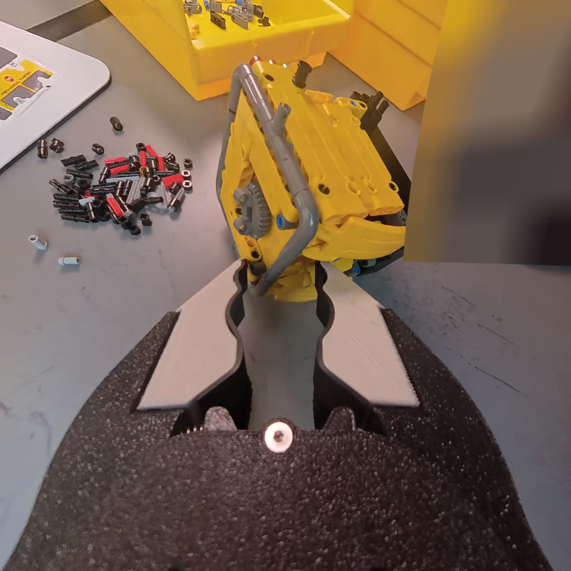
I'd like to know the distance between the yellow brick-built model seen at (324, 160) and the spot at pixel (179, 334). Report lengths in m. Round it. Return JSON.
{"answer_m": 0.09}
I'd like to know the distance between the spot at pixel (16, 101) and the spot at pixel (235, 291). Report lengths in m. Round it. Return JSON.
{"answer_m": 0.27}
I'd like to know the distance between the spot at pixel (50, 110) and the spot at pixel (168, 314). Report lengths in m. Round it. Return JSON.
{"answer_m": 0.25}
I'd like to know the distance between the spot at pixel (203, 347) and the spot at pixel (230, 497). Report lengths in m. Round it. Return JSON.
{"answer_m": 0.04}
